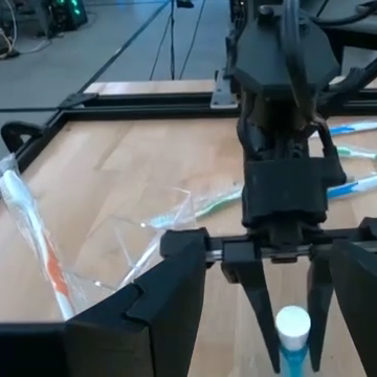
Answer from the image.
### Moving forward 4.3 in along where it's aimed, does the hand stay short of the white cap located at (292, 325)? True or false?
False.

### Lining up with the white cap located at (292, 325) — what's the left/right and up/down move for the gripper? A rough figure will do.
1 in right and 4 in down.

